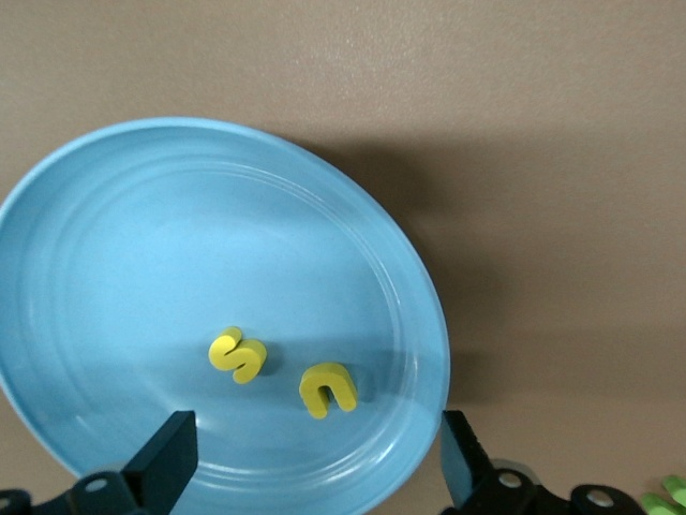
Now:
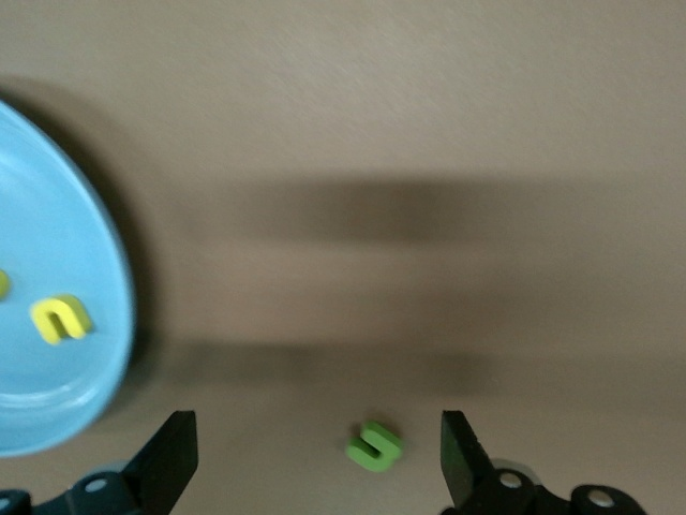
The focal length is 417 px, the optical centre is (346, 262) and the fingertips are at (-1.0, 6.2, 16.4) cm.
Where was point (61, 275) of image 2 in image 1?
[325, 333]
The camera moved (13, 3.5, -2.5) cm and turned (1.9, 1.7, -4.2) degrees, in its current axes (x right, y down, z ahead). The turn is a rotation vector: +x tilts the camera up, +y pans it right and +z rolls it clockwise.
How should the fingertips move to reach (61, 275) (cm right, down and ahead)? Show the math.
Same point in image 1: (325, 333)
Lens distortion: small
Corrected for the turn = (325, 333) rotated by (-1.9, -1.7, 4.2) degrees = (307, 345)
Shift in x = 307 − 61 = 246 px
Pixels from centre = 307 − 346 = -39 px
Depth = (focal length × move right − pixels from centre × move ahead) / shift = (417 × 13 − (-39) × (-2.5)) / 246 = (5421 − 97.5) / 246 = 5323.5 / 246 = 21.6 cm
Right of the camera = (x − centre x) × depth / focal length = (61 − 346) × 21.6 / 417 = -14.8 cm
Down from the camera = (y − centre y) × depth / focal length = (275 − 262) × 21.6 / 417 = 0.7 cm
From the fingertips = (right, down, depth) − fingertips = (-14.8, 0.7, 21.6) − (-1.0, 6.2, 16.4) = (-13.8, -5.5, 5.2) cm
Would closing now pinch that exact spot? no
